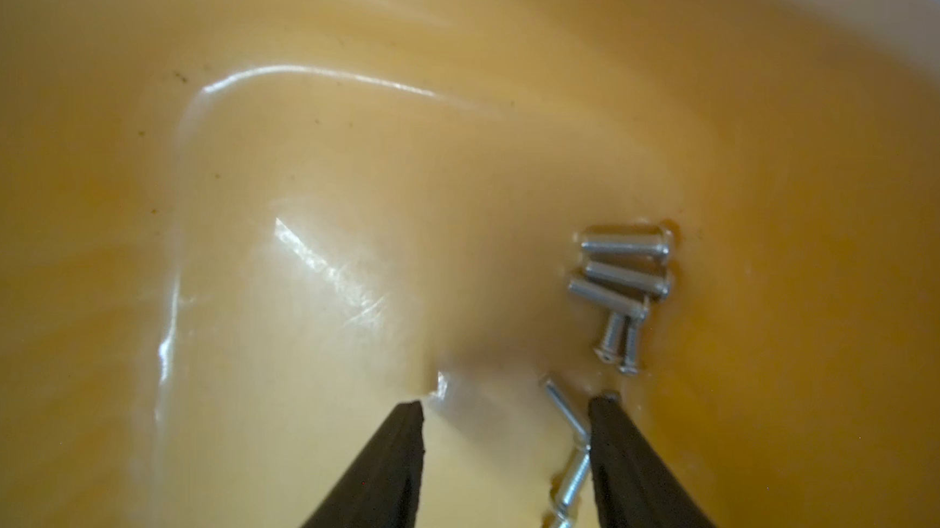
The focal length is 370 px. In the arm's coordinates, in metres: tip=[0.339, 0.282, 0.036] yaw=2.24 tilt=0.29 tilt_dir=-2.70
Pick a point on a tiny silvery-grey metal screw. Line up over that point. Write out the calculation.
Tiny silvery-grey metal screw: at (656, 284)
Where the gripper would land: (501, 385)
Gap right in the image ≈ 0.043 m
Gap up in the image ≈ 0.031 m
Image right, in the arm's axes = (cos(yaw), sin(yaw)) = (cos(2.24), sin(2.24)) = (-0.620, 0.784)
Image up, in the arm's axes = (-sin(yaw), cos(yaw)) = (-0.784, -0.620)
Move = gap right × image right + gap up × image up = 0.043 × (-0.620, 0.784) + 0.031 × (-0.784, -0.620) = (-0.051, 0.014) m
Goal = tip + move = (0.339, 0.282) + (-0.051, 0.014) = (0.288, 0.296) m
Distance to move = √((-0.051)² + 0.014²) = 0.053 m
Lined up to begin with (within 0.02 m)? 0.053 ≥ 0.02, so no
